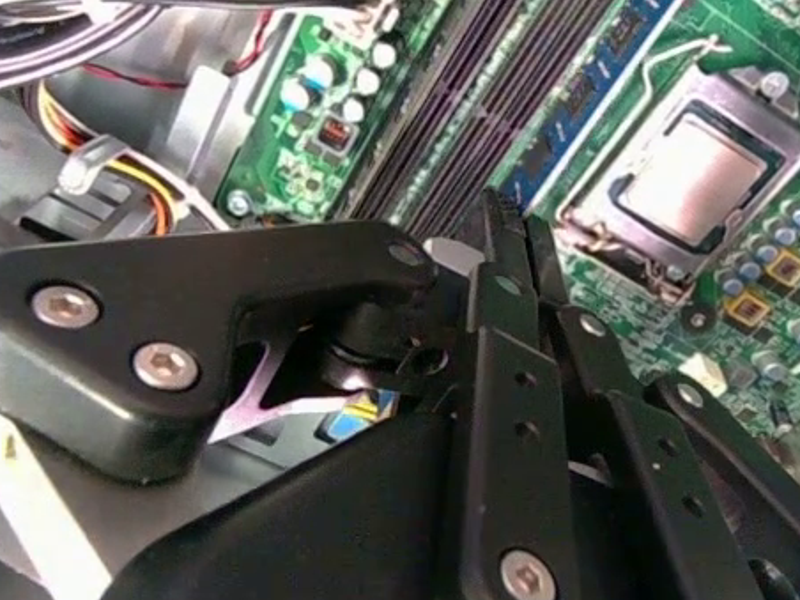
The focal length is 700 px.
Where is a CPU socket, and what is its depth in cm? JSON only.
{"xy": [673, 188], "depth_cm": 20.5}
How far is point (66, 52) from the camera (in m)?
0.146
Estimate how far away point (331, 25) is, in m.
0.165
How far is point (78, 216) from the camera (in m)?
0.230
